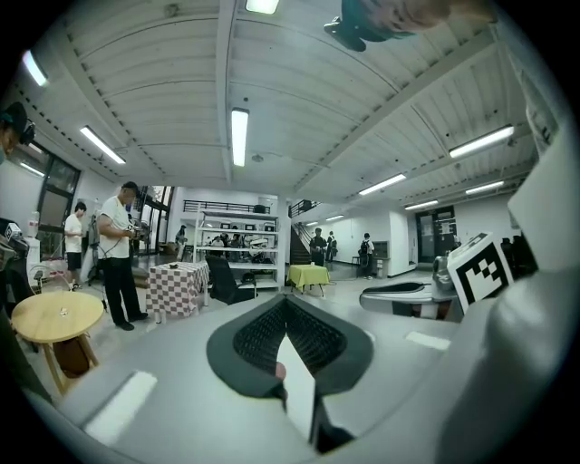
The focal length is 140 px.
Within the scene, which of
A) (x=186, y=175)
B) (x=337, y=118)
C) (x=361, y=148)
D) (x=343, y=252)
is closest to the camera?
(x=337, y=118)

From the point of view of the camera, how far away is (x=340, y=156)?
7.150 ft

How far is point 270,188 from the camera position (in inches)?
153.09

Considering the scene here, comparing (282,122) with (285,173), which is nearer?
(282,122)

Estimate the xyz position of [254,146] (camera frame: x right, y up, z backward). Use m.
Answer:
(-0.582, 1.531, -2.263)

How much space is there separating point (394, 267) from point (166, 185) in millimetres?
7773

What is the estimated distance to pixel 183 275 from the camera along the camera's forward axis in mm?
1376

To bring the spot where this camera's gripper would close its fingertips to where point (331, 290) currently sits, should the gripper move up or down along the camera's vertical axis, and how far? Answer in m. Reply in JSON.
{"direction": "down", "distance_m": 1.521}

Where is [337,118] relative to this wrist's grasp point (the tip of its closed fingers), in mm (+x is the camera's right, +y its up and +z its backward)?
(729, 1636, -1450)

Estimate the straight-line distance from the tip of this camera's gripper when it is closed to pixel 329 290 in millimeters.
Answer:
3637

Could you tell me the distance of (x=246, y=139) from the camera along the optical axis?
1628mm

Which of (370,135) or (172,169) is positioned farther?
(172,169)

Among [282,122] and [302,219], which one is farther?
[302,219]

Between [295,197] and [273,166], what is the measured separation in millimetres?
1400

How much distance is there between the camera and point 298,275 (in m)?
2.751

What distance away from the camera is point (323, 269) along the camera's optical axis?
2807 millimetres

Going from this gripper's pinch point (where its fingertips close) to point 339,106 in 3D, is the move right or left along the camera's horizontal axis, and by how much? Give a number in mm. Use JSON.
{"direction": "right", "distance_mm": 693}

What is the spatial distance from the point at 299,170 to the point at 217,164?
1.915 metres

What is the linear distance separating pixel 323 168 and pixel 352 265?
427.0 cm

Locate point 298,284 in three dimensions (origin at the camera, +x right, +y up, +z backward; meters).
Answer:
(0.259, -1.118, -2.654)

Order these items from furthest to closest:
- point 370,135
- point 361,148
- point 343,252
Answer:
point 343,252 → point 361,148 → point 370,135

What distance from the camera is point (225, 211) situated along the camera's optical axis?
2950 mm

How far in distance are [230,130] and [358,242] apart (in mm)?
5585

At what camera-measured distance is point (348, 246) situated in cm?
563.4

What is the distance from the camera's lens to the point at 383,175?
9.498 ft

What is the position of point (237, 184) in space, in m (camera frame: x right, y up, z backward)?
(-1.345, 1.261, -3.623)

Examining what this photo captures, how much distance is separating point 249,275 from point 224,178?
8.793 feet
